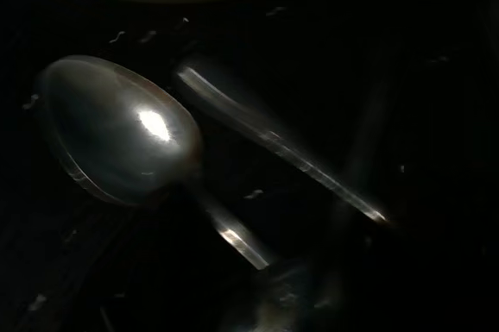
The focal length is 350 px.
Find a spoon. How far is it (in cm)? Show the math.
Location: (90, 97)
Edge pixels: (138, 205), (185, 109)
Span in the image = sqrt((185 - 138)**2 + (205 - 109)**2) = 107 px
Real span ~ 3.3 cm
Distance from the camera = focal length * real span / span in the image = 350 * 3.3 / 107 = 10.8 cm
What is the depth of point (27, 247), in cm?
11.2
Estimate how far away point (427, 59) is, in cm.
15.1
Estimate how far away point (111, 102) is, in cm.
11.2
